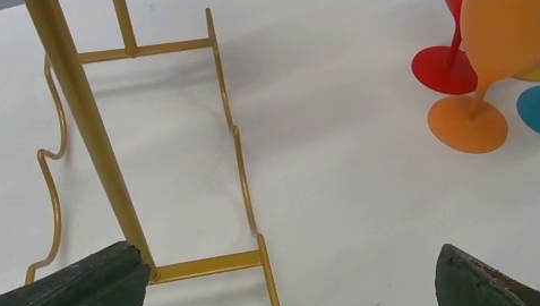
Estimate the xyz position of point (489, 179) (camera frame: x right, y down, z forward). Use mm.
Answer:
(191, 23, 413)

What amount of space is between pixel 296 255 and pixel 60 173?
0.706 feet

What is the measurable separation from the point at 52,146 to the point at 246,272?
0.22 metres

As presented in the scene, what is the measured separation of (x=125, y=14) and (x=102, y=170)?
0.25 m

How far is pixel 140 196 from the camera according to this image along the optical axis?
0.41 m

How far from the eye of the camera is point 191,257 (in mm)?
372

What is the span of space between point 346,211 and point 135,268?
0.27 m

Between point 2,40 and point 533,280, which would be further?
point 2,40

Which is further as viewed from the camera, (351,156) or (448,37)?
(448,37)

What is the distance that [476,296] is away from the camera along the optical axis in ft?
0.35

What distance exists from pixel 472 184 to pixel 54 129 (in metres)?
0.38

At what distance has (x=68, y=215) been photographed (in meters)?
0.40

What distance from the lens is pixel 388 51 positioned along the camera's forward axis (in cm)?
52.8

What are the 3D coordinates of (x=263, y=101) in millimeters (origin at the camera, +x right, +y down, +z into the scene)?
(-5, -48, 482)

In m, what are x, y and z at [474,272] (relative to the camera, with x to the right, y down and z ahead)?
(0.048, 0.028, 0.111)

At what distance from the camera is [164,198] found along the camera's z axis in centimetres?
41.0

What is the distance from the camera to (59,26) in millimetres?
177

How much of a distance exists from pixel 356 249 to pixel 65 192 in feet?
0.80

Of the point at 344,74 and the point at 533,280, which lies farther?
the point at 344,74

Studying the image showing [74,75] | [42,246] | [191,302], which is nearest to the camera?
[74,75]

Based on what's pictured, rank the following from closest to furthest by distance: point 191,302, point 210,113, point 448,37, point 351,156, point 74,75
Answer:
point 74,75 < point 191,302 < point 351,156 < point 210,113 < point 448,37

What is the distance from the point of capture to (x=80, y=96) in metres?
0.20

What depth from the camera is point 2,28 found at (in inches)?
22.33
